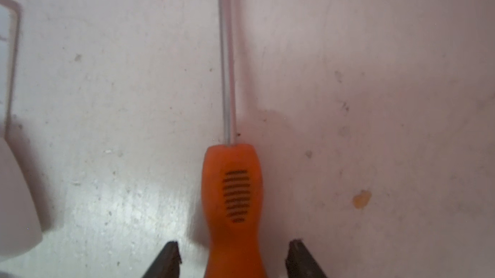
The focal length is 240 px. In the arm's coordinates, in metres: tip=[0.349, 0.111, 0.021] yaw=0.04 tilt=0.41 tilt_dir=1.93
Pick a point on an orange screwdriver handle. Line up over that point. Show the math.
Orange screwdriver handle: pixel (233, 200)
Spot straight below the gripper: (231, 254)
Offset right in the picture ≈ 0.002 m
Offset up in the picture ≈ 0.025 m
Picture right, in the arm's axes = (cos(yaw), sin(yaw)) = (cos(0.04), sin(0.04)) = (0.999, 0.040)
Picture up, in the arm's axes = (-sin(yaw), cos(yaw)) = (-0.040, 0.999)
Move = offset right × picture right + offset up × picture up = 0.002 × (0.999, 0.040) + 0.025 × (-0.040, 0.999) = (0.001, 0.025) m
Goal = tip + move = (0.349, 0.111) + (0.001, 0.025) = (0.350, 0.136) m
Length of the move = √(0.001² + 0.025²) = 0.025 m
Lined up before the move (within 0.02 m)? 0.025 ≥ 0.02, so no
